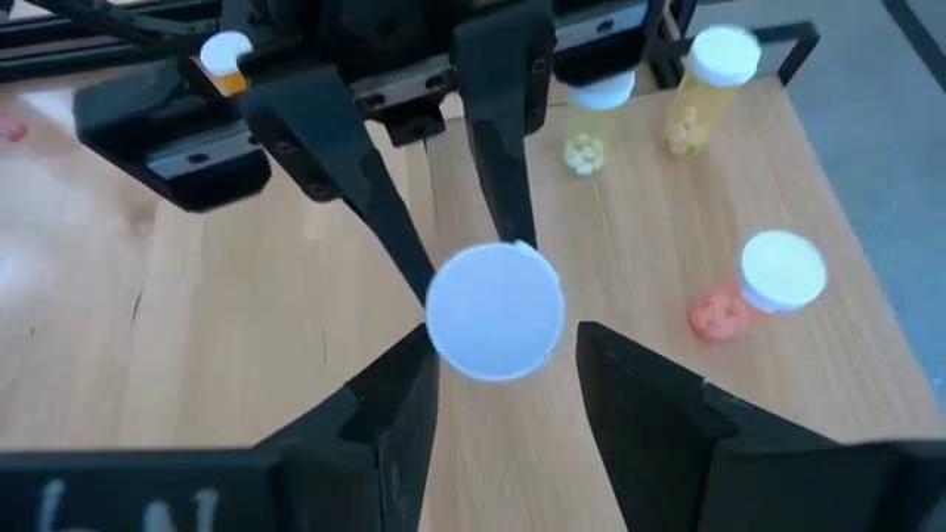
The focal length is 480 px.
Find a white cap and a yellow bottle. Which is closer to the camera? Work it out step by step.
White cap: pixel (494, 305), depth ≈ 8.2 cm
Yellow bottle: pixel (599, 98), depth ≈ 19.3 cm
Comparison: 8.2 < 19.3
Closer: white cap
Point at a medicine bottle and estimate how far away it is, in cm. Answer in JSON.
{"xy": [776, 282], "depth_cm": 15.3}
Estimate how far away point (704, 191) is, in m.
0.234
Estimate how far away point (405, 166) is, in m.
0.425
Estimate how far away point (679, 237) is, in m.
0.226
